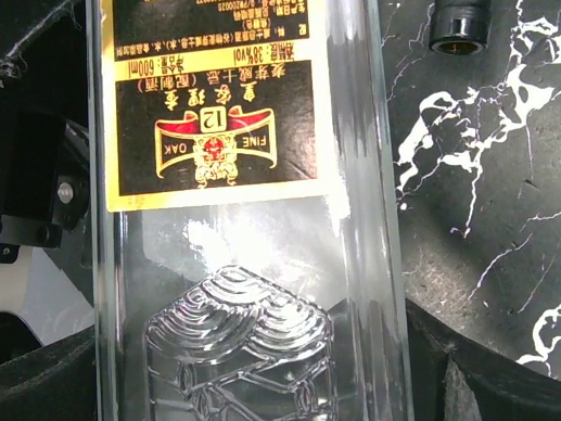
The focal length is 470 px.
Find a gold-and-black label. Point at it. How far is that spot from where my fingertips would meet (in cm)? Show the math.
Where the fingertips would meet: at (273, 307), depth ≈ 14.9 cm
Gold-and-black label: at (218, 113), depth ≈ 9.7 cm
Ahead = object depth - fingertip depth = 9.7 - 14.9 = -5.2 cm
Right of the fingertips ≈ -0.9 cm
Down from the fingertips ≈ -4.6 cm
Total distance = √(ahead² + right² + down²) = √((-5.2)² + (-0.9)² + (-4.6)²) = 7.0 cm
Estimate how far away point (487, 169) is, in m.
0.283
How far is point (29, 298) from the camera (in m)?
0.510
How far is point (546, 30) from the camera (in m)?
0.261
